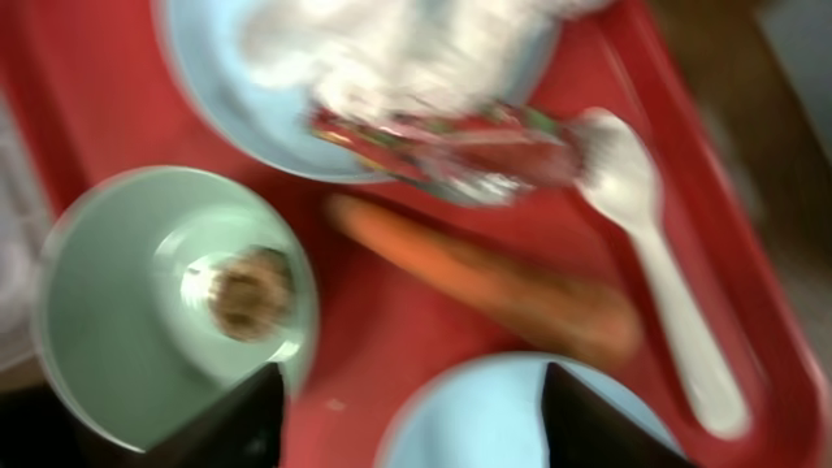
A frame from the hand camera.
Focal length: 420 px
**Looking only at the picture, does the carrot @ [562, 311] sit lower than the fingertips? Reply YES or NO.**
NO.

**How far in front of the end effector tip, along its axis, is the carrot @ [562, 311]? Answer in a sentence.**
Only counting the approach direction, the carrot @ [562, 311] is forward of the fingertip plane by 7 centimetres.

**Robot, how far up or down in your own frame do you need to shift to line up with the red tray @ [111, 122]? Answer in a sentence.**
The TCP, moving up or down in the tool frame to center on the red tray @ [111, 122], needs to go 3 centimetres up.

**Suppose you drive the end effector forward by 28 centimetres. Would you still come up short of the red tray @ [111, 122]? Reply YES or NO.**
NO

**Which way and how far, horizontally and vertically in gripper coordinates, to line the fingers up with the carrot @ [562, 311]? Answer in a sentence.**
To center the carrot @ [562, 311] on the tool axis, the gripper moves 6 centimetres to the right and 3 centimetres down.

